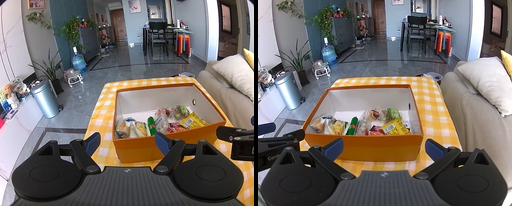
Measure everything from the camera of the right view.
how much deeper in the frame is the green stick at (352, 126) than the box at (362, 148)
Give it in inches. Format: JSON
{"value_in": 4}

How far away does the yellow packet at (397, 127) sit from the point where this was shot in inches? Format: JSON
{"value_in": 14}

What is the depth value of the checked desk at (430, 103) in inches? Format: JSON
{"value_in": 20}

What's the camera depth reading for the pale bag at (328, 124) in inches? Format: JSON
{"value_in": 13}

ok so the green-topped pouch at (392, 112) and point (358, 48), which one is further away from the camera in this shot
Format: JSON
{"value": "point (358, 48)"}

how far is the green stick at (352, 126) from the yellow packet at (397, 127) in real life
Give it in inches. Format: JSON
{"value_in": 5}

